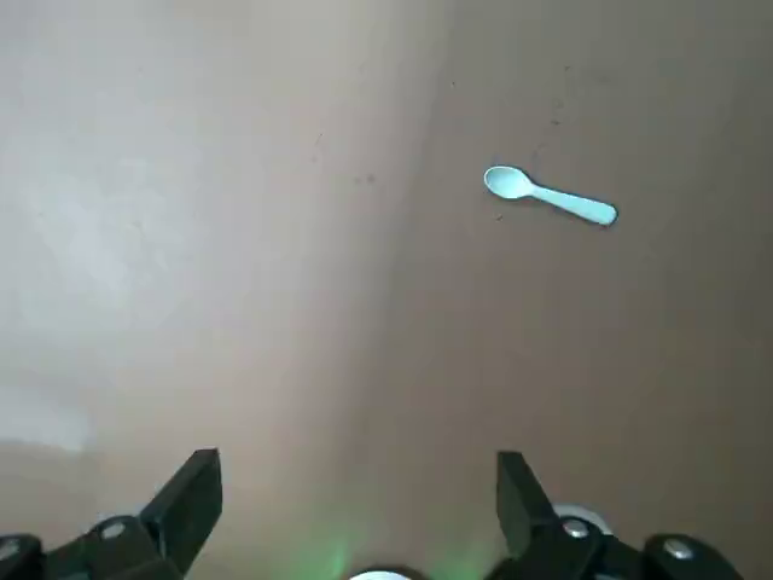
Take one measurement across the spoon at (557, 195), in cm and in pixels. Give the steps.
Actual size: about 15.7 cm
Opposite edges: (483, 176), (616, 211)
Size in the image = sqrt((616 - 483)^2 + (211 - 176)^2) = 138 px
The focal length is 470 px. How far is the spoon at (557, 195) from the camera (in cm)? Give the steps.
Distance = focal length * actual size / size in the image = 470 * 15.7 / 138 = 53.5 cm
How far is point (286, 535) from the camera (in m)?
0.639
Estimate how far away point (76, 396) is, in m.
0.601
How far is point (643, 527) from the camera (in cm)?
62.0
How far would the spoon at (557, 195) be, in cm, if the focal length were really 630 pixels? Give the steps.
Distance = focal length * actual size / size in the image = 630 * 15.7 / 138 = 71.7 cm
